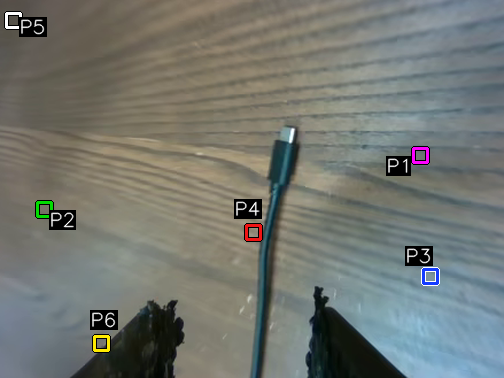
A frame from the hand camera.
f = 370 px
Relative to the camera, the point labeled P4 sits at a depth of 8.1 inches.
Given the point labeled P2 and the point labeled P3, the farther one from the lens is the point labeled P2.
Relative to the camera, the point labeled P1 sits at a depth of 6.0 inches.
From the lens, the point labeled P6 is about 12.7 inches away.
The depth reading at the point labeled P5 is 11.3 inches.
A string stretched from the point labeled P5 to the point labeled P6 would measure 10.9 inches.
